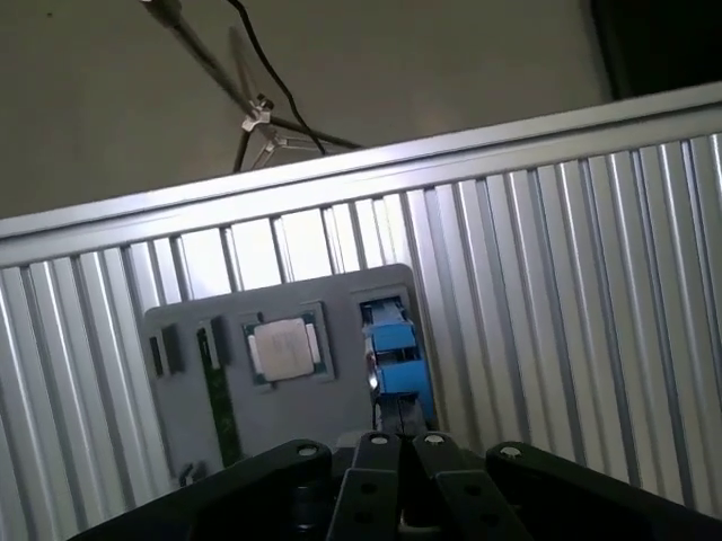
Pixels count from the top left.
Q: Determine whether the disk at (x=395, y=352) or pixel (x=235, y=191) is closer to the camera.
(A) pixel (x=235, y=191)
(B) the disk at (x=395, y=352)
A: (B)
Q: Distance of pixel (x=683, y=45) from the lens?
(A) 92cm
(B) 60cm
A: (A)
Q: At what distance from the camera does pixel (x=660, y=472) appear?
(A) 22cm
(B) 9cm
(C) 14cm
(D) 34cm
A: (D)
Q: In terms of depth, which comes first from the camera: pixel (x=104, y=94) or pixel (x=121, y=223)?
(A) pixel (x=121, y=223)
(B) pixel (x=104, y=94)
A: (A)
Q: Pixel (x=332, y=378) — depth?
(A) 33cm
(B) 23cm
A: (A)
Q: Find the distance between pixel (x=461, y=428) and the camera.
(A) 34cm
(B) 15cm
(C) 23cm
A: (A)
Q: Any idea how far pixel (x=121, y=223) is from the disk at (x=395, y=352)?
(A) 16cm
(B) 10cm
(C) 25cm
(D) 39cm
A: (C)
